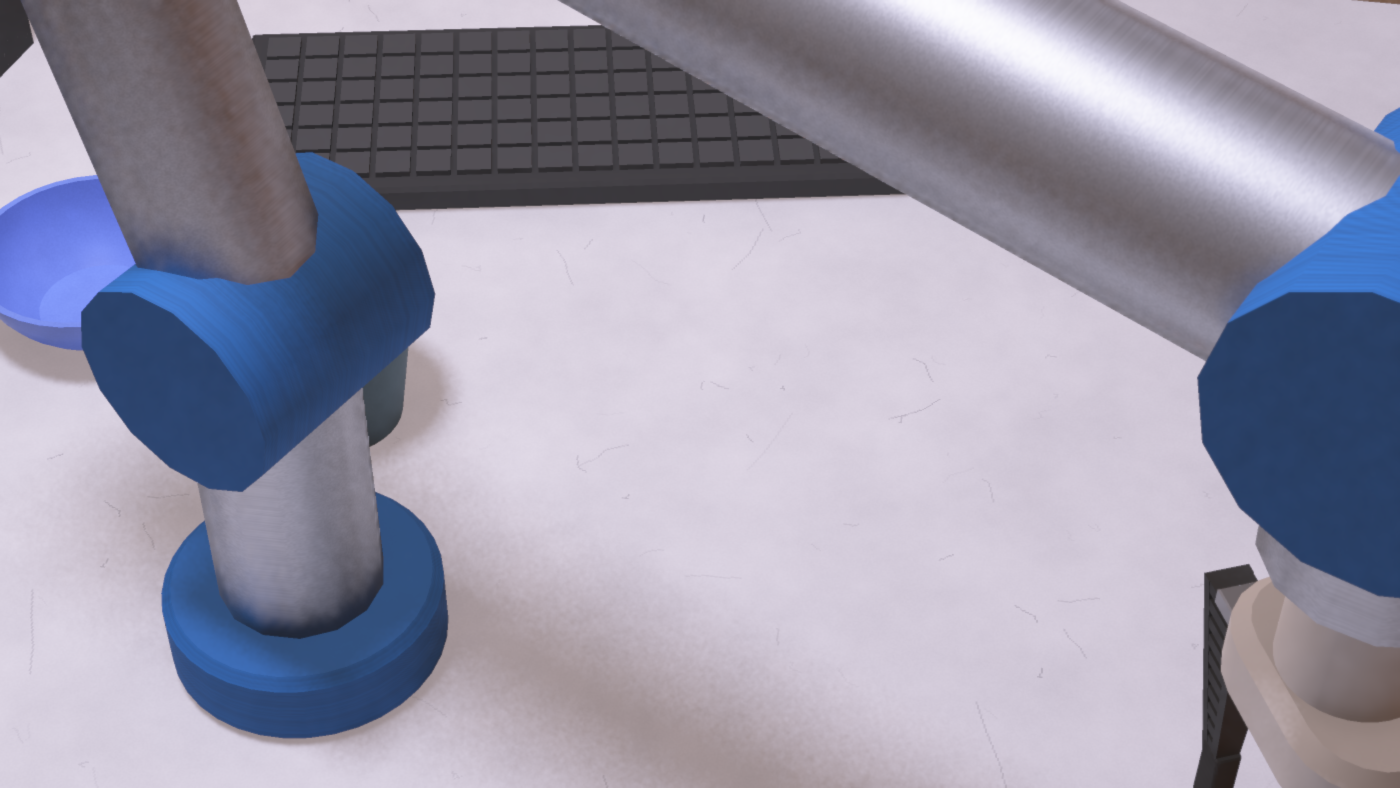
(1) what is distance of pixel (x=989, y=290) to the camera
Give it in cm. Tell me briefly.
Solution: Pixel (x=989, y=290) is at a depth of 105.8 cm.
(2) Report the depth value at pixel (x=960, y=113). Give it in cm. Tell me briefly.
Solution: The camera is separated from pixel (x=960, y=113) by 52.0 cm.
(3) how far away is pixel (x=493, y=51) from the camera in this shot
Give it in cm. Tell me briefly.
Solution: The estimated depth of pixel (x=493, y=51) from the camera is 116.4 cm.
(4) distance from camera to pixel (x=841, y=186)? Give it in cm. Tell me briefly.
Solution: The range from the camera to pixel (x=841, y=186) is 109.9 cm.
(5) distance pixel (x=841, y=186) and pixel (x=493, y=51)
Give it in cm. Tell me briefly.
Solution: The 3D distance between pixel (x=841, y=186) and pixel (x=493, y=51) comes to 19.6 cm.
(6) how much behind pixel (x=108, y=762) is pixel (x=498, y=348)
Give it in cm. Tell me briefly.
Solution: Pixel (x=498, y=348) sits deeper in the scene than pixel (x=108, y=762), by 16.5 cm.
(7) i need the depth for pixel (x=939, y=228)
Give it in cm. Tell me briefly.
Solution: From where the picture was taken, pixel (x=939, y=228) is about 109.0 cm away.
